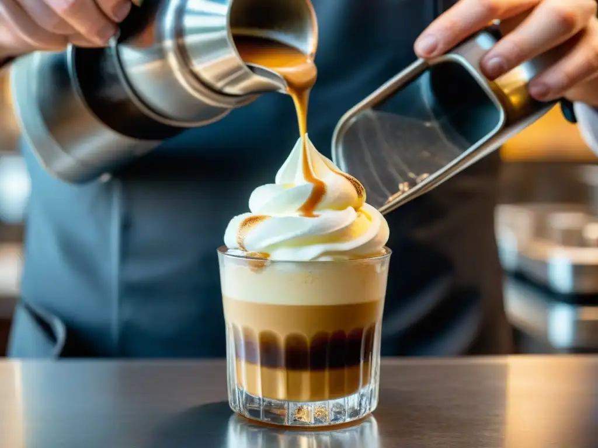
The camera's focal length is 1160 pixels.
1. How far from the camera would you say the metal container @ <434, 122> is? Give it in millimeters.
699 mm
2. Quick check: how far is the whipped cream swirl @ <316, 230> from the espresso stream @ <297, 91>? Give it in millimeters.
95 mm
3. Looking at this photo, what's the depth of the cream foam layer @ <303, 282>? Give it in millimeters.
543 mm
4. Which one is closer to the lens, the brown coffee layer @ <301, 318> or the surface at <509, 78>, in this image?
The brown coffee layer @ <301, 318>
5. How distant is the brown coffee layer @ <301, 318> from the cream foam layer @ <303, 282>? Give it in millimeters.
18 mm
